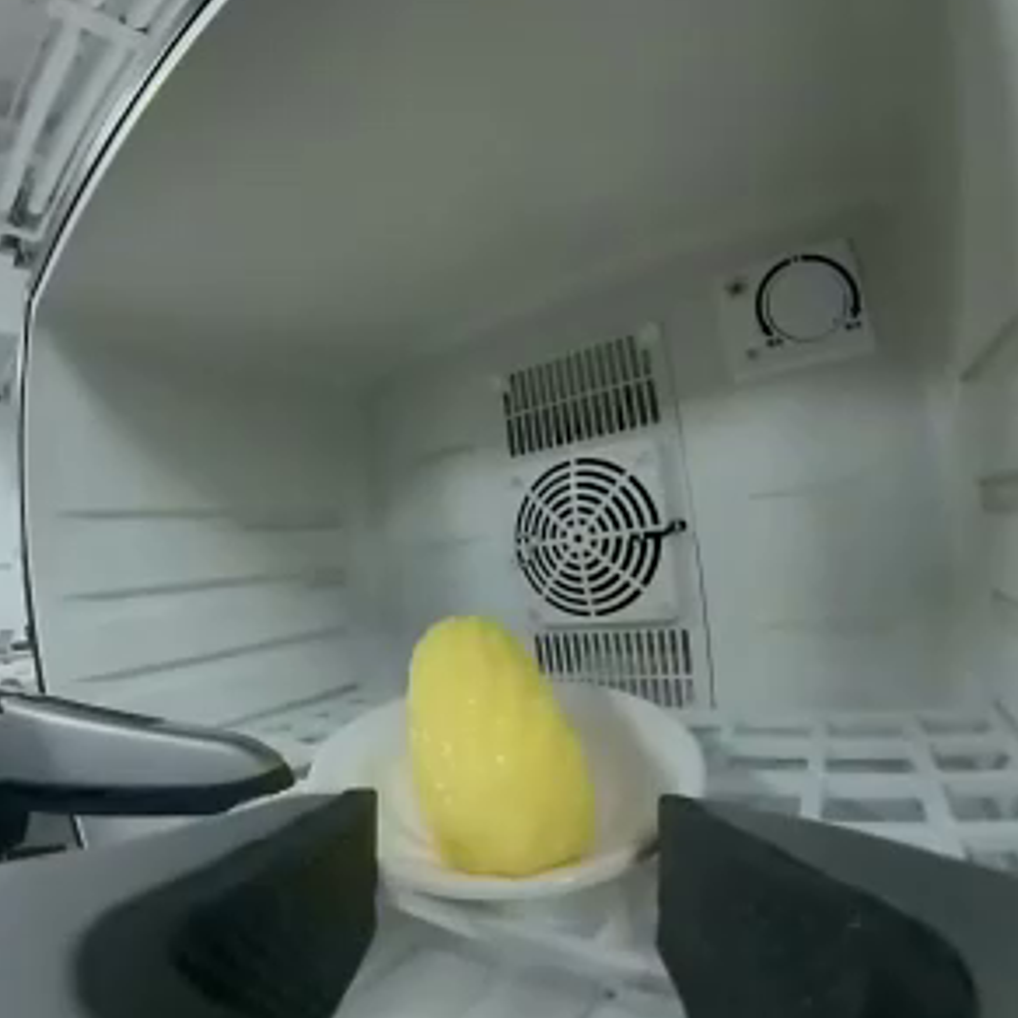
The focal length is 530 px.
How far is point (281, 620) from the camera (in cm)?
30.8
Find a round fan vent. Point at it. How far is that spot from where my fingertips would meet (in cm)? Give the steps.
Where the fingertips would meet: pixel (475, 780), depth ≈ 10.7 cm
Round fan vent: pixel (589, 529), depth ≈ 26.8 cm
Ahead = object depth − fingertip depth = 26.8 − 10.7 = 16.1 cm
Right of the fingertips ≈ 4.9 cm
Down from the fingertips ≈ -5.4 cm
Distance = √(ahead² + right² + down²) = √(16.1² + 4.9² + (-5.4)²) = 17.7 cm
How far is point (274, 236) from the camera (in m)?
0.199
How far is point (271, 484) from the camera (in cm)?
31.1
